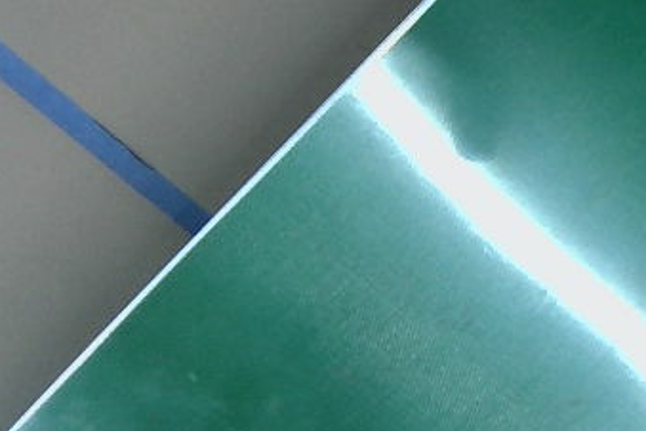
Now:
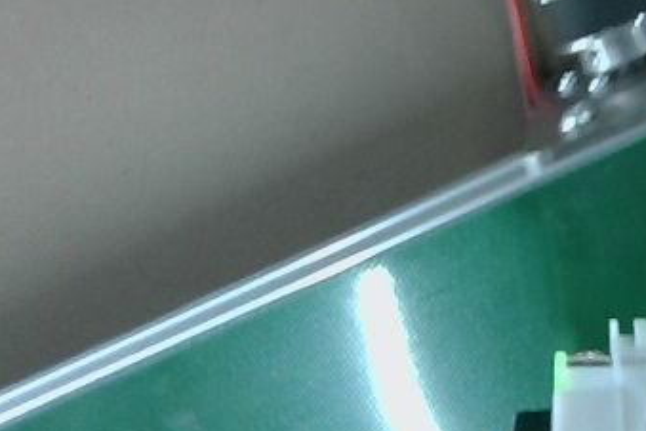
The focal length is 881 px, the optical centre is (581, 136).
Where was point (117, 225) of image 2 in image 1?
[332, 10]
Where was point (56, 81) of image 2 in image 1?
out of view
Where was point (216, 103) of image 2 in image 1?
out of view
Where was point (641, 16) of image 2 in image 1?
out of view
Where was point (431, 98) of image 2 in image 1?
out of view
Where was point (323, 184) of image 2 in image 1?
out of view
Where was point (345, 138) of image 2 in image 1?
out of view
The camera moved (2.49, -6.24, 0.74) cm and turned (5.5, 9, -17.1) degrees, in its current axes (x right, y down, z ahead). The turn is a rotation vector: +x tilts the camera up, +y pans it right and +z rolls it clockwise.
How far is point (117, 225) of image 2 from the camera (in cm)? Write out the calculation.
In image 1: (332, 10)
Lens distortion: small
With the camera's turn undone = (332, 10) rotated by (-5.5, -9, 17.1) degrees = (220, -2)
Disparity in y = -2 - 225 = -227 px
Pixels from centre = -2 - 136 = -138 px
Depth = (focal length * move down - pixels from centre * move ahead) / disparity = (881 * (-6.24) - (-138) * 0.74) / (-227) = (-5497.44 - (-102.12)) / (-227) = -5395.32 / (-227) = 23.8 cm
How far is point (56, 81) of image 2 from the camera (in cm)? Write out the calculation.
In image 1: out of view, so can't triangulate
Depth by eye ≈ 22.7 cm
